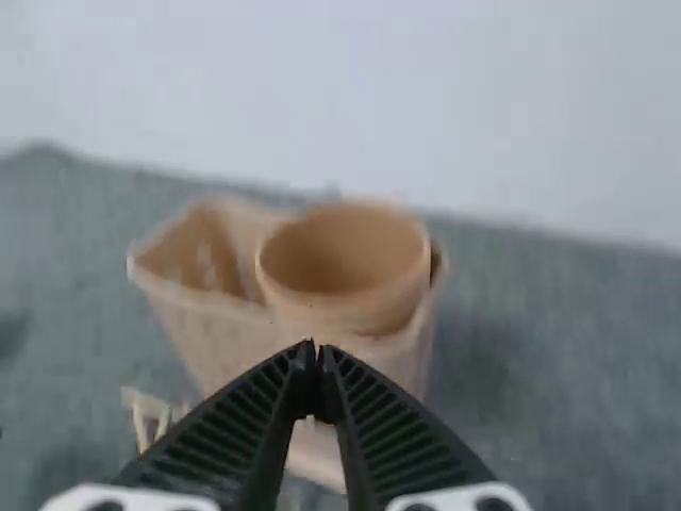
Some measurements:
closer to camera: the spot at (48, 413) or the spot at (119, 328)? Reply in plain English.
=> the spot at (48, 413)
The spot at (512, 45) or the spot at (408, 408): which one is farther away from the camera? Reply in plain English.
=> The spot at (512, 45) is further away.
Depth of the spot at (161, 93) from the viewer? Reply in plain English.
=> Around 569mm.
what depth is the spot at (621, 126) at
Reply in plain English.
=> I'd say 399mm.
Please tell me the depth of the spot at (116, 330) as seen from the camera. Reply in plain English.
=> The depth is 429mm.
If you stretched a string from the spot at (161, 93) straight to the spot at (512, 45), how long would it be? Reply in plain English.
=> Looks like 390mm.
